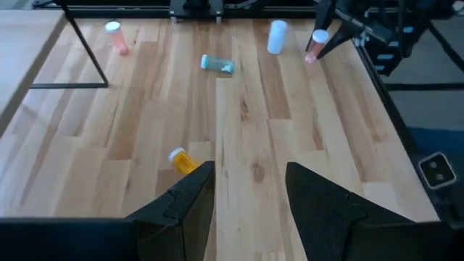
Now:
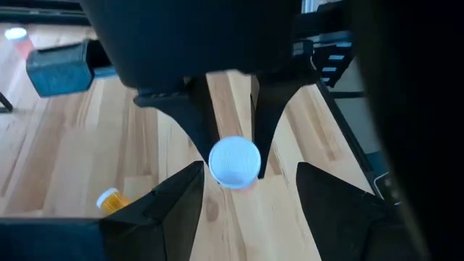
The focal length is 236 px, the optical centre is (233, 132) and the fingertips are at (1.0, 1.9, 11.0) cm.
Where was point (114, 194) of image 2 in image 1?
[182, 153]
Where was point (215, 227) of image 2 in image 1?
[261, 187]
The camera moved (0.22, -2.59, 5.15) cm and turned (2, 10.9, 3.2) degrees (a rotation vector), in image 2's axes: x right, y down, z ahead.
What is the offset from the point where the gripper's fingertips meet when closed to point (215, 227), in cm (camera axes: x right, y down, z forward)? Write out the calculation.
Same point in image 1: (261, 187)
Lens distortion: small
Corrected for the turn = (261, 187) rotated by (-2, -10.9, -3.2) degrees = (219, 195)
Shift in y = 195 - 227 = -32 px
Pixels from centre = 195 - 132 = 63 px
Depth = (focal length · move down - pixels from centre · move ahead) / shift = (236 · (-2.59) - 63 · 5.15) / (-32) = (-611.24 - 324.45) / (-32) = -935.69 / (-32) = 29.2 cm
Right of the camera = (x - centre x) · depth / focal length = (215 - 233) · 29.2 / 236 = -2.2 cm
Down from the camera = (y - centre y) · depth / focal length = (227 - 132) · 29.2 / 236 = 11.8 cm
From the fingertips = (right, down, depth) - fingertips = (-2.2, 11.8, 29.2) - (1.0, 1.9, 11.0) = (-3.2, 9.9, 18.2) cm
If I closed now, would that point be between the fingertips? no
